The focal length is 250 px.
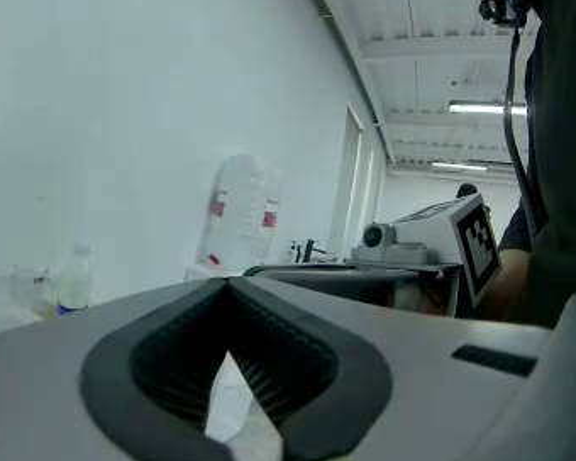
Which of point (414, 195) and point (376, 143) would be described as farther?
point (414, 195)

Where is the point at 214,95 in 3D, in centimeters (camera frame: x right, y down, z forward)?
(-28.7, -54.3, 90.6)

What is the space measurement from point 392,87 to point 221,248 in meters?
3.361

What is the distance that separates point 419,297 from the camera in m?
0.165

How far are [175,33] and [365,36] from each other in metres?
2.358

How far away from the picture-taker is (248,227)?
1.001m

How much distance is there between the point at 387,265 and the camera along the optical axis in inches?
8.32

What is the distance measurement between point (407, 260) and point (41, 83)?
30.59 inches

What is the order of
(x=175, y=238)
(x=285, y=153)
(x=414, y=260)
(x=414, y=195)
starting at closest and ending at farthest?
(x=414, y=260) → (x=175, y=238) → (x=285, y=153) → (x=414, y=195)

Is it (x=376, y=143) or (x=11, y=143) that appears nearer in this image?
(x=11, y=143)

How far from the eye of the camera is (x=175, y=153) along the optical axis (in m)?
0.812

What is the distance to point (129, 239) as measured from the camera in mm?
740

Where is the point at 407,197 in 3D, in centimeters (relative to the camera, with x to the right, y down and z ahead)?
(232.9, -55.4, 497.6)

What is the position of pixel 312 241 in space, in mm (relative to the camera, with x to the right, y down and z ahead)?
(196, 89, 2136)

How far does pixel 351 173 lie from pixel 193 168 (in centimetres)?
299.1

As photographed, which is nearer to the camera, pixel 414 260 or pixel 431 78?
pixel 414 260

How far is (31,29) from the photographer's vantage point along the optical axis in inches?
10.97

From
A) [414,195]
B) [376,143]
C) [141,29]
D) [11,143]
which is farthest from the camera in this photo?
[414,195]

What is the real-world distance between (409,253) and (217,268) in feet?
3.084

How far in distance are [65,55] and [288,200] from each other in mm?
1484

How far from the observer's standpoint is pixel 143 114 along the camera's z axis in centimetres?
65.2

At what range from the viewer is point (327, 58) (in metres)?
1.966

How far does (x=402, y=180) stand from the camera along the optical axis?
16.364ft
